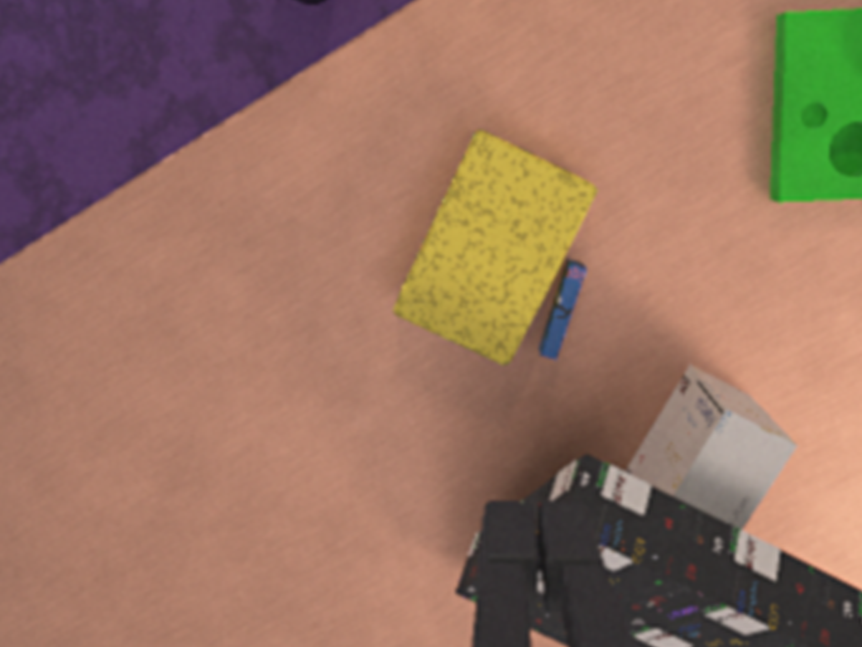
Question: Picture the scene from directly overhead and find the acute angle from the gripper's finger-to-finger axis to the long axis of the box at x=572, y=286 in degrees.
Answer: 74°

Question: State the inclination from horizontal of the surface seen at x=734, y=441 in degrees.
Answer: 0°

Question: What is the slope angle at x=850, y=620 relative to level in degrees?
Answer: 46°

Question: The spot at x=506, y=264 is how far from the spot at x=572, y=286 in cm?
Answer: 5 cm

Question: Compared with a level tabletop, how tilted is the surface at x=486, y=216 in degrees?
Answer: 0°

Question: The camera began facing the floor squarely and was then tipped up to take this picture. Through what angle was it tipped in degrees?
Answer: 15°

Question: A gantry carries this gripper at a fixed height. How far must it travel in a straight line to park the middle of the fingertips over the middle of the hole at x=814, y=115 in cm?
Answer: 19 cm

